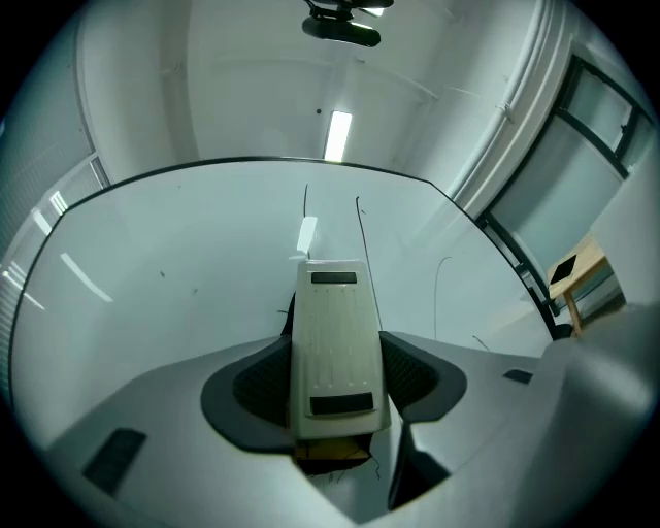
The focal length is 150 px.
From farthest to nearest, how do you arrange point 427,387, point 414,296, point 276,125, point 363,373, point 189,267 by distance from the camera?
point 276,125, point 414,296, point 189,267, point 363,373, point 427,387

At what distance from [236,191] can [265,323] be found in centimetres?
20.6

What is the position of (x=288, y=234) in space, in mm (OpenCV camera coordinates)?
(-51, -30, 170)

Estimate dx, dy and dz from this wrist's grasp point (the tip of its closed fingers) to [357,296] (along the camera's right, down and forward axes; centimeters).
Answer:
(0.9, -2.8, 0.0)

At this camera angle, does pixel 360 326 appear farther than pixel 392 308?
No

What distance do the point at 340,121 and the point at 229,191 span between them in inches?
57.28

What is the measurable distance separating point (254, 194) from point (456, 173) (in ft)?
6.998

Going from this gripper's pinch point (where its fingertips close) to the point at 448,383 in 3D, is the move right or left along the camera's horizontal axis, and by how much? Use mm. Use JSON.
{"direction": "right", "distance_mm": 38}

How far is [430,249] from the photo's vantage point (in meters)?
0.234

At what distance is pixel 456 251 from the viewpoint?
26.2 centimetres

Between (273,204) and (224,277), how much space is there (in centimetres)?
12.5

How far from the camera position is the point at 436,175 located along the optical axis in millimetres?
1565

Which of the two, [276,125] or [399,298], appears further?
[276,125]

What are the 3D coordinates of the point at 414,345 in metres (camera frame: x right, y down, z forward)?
(0.047, 0.049, 0.078)

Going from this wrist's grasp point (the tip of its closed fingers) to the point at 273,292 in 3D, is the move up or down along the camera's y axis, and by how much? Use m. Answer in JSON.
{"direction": "up", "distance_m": 0.028}

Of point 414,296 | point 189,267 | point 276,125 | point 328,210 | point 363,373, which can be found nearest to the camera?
point 363,373

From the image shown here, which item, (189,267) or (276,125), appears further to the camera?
(276,125)

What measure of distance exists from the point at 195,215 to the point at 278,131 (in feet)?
4.598

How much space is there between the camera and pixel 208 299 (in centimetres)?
10.1

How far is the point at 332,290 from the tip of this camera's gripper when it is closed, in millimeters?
34

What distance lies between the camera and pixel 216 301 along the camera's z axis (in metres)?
0.102

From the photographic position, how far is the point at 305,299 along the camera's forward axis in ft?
0.349

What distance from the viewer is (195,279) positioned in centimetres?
10.7

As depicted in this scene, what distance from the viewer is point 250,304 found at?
0.110 m

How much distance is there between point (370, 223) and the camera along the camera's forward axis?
232 mm

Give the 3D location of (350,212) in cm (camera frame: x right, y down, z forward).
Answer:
(2.6, -7.6, 23.6)

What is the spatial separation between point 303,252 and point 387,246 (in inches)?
4.44
